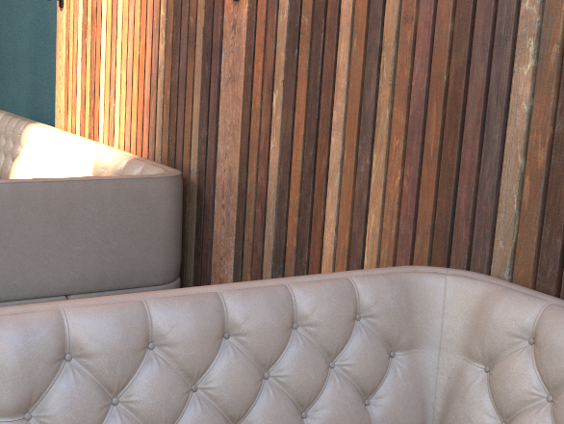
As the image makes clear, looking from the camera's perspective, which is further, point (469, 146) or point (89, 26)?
point (89, 26)

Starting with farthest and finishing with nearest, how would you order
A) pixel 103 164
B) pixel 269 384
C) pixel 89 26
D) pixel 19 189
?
pixel 89 26
pixel 103 164
pixel 19 189
pixel 269 384

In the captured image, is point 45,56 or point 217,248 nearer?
point 217,248

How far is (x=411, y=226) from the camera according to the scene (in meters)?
3.32

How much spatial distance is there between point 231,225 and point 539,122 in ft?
6.77

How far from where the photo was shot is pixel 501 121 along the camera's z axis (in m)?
2.92

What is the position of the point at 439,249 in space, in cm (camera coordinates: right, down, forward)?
(58, 14, 320)

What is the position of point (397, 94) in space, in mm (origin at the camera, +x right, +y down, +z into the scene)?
(444, -454, 3346)

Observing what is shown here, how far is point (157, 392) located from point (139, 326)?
18 centimetres

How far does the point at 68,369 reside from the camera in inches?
86.2

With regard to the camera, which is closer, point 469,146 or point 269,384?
point 269,384

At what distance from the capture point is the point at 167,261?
15.3 ft

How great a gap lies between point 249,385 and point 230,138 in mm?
2217

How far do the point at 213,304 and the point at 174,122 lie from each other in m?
2.70

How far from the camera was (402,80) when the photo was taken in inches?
131

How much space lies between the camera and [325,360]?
103 inches

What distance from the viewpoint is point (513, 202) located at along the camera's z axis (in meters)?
2.89

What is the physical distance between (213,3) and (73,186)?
4.05 ft

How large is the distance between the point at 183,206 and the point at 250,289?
2.47m

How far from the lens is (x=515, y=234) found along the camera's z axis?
9.56ft

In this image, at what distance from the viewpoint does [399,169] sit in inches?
132

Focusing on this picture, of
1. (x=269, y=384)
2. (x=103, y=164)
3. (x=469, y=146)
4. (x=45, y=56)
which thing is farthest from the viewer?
(x=45, y=56)

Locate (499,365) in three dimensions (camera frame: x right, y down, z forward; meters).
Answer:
(0.66, 0.47, 2.65)
